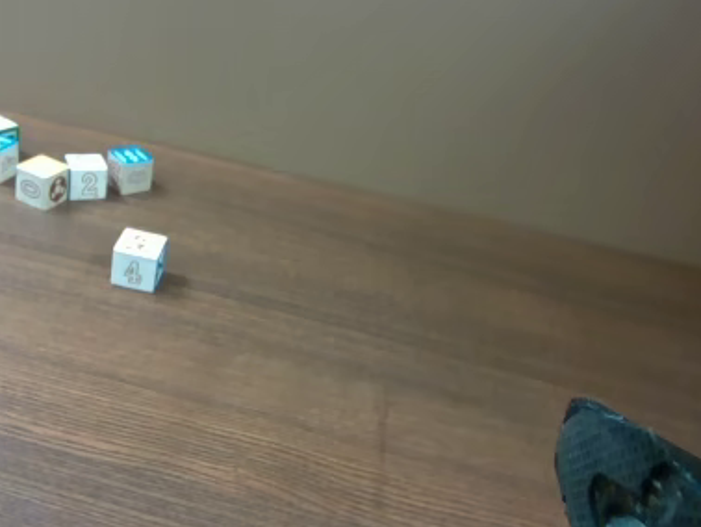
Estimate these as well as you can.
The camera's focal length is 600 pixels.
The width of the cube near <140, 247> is 33 mm.
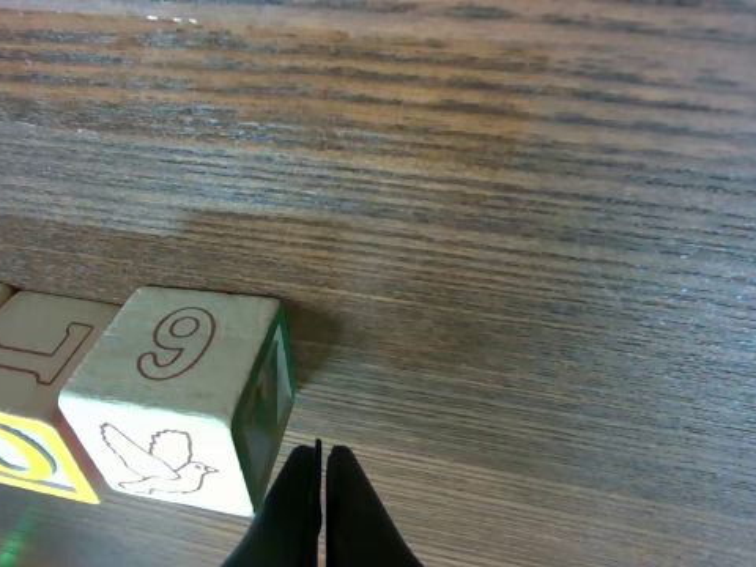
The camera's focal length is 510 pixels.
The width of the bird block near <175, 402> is 40 mm.
